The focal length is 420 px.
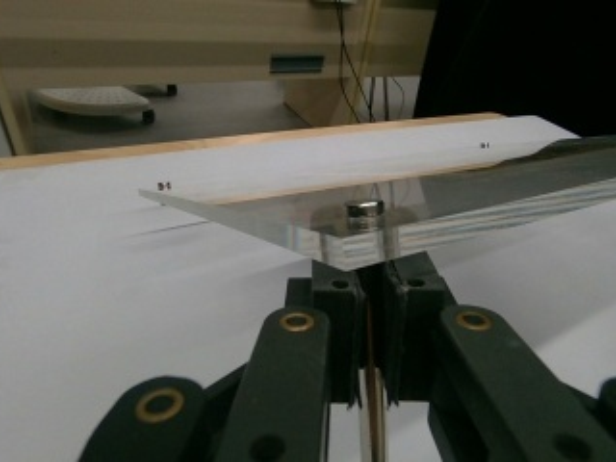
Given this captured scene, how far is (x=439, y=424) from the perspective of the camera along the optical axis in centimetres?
7.3

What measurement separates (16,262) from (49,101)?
1.587 m

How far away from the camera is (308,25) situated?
136.5cm

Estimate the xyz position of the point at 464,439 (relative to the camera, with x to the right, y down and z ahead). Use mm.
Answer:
(25, 34, 66)

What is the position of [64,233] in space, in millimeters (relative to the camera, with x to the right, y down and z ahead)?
(-162, 2, 281)

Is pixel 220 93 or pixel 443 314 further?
pixel 220 93

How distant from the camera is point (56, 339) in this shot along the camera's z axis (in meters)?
0.216

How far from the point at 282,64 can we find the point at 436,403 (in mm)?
1469

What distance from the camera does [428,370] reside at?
0.080 meters

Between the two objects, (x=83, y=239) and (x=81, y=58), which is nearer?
(x=83, y=239)

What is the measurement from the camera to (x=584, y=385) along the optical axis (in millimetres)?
232

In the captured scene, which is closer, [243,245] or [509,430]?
[509,430]

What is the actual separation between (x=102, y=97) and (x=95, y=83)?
0.433m

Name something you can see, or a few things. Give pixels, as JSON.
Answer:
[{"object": "small metal stud", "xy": [366, 210]}]

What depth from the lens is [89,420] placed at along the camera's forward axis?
185mm

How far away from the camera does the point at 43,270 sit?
253 millimetres

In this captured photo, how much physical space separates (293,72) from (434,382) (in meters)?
1.488

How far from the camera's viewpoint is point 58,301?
23.6 centimetres
